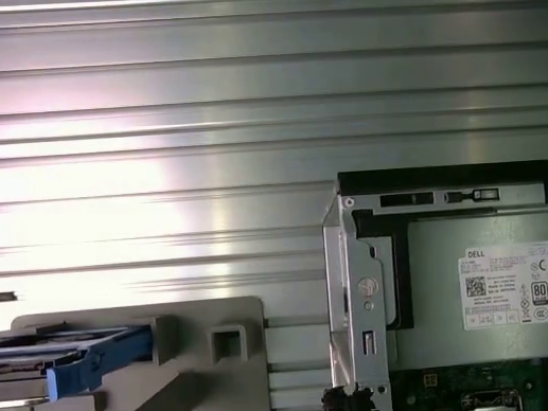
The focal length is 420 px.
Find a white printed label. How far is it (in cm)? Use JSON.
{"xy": [538, 282], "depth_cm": 21.9}
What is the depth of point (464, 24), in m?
0.385
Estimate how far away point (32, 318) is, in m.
0.359
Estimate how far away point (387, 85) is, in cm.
38.1
